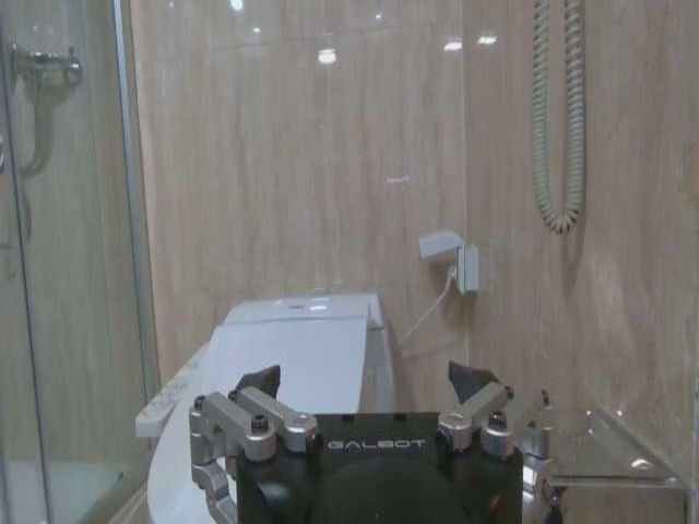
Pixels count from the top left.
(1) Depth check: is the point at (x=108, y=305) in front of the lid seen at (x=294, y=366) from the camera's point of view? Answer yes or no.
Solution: no
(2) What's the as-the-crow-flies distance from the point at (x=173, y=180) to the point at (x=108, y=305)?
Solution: approx. 359 mm
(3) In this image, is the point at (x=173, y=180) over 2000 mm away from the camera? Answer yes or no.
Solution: no
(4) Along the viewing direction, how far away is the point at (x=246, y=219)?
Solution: approx. 1164 mm
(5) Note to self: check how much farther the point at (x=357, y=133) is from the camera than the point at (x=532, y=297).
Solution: approx. 515 mm
